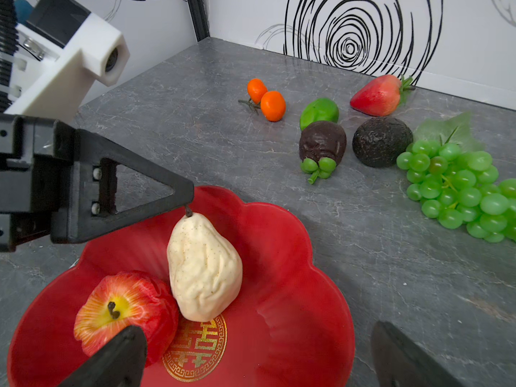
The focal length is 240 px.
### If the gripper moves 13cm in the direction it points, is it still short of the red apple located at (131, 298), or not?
no

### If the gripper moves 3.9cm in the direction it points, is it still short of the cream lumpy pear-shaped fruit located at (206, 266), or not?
yes

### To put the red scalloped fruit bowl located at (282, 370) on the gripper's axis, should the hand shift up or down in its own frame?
down

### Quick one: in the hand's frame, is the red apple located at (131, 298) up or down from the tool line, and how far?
down: 0.056m

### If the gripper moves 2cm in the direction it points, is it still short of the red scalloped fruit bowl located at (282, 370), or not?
yes

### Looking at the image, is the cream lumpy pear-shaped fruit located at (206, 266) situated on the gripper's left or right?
left

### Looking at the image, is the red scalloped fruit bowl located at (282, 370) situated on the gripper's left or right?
right

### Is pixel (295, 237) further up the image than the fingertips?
yes

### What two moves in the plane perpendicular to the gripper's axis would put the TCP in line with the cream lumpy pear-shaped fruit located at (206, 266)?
left: 0.038m, then down: 0.042m

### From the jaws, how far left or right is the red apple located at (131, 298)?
left: 0.091m

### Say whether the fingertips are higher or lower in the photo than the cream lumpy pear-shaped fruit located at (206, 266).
lower

